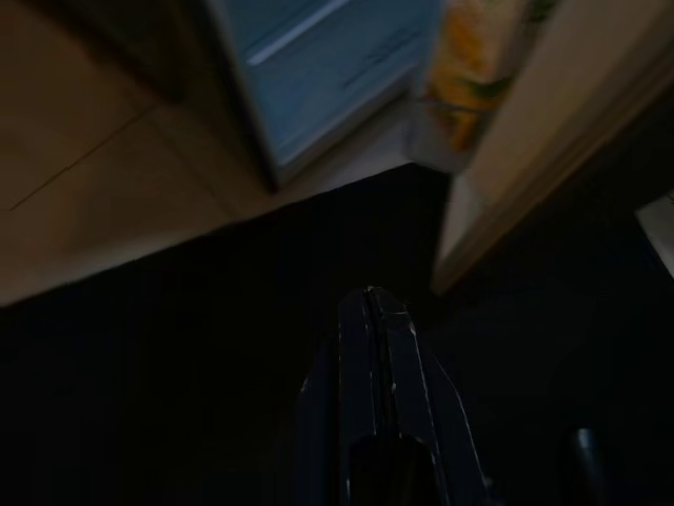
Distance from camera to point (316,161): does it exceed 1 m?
no
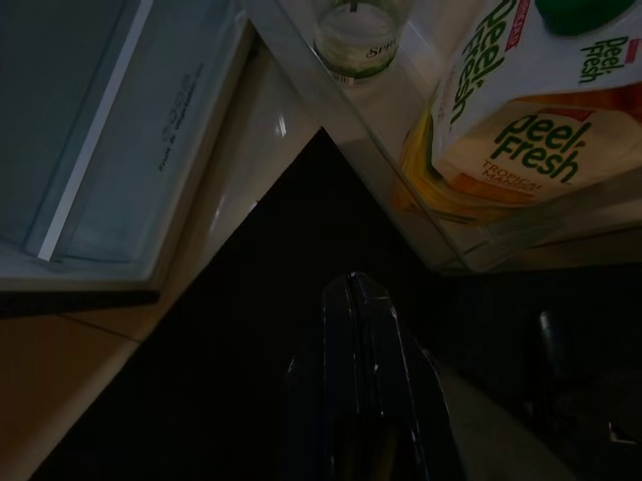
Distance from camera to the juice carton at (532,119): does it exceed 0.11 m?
yes
